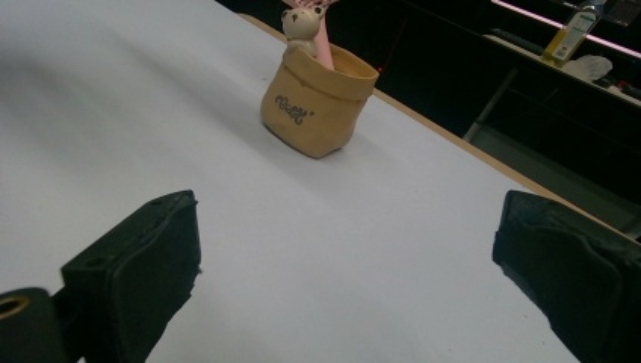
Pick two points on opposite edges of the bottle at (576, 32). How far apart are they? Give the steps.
Physical size ≈ 7.3 cm
Opposite edges: (565, 24), (584, 38)
Size in pixels = √((584 - 565)² + (38 - 24)²) = 24 px
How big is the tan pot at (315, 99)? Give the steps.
Physical size ≈ 10.0 cm
Opposite edges: (292, 148), (339, 48)
Size in pixels = √((339 - 292)² + (148 - 48)²) = 110 px
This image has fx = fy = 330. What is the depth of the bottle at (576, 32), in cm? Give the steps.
Distance = focal length × physical size / size in pixels = 330 × 7.3 / 24 = 100.4 cm
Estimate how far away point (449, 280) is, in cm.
21.7
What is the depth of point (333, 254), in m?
0.202
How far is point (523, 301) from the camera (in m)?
0.223
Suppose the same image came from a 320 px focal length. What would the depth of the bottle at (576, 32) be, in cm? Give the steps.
Distance = focal length × physical size / size in pixels = 320 × 7.3 / 24 = 97.3 cm
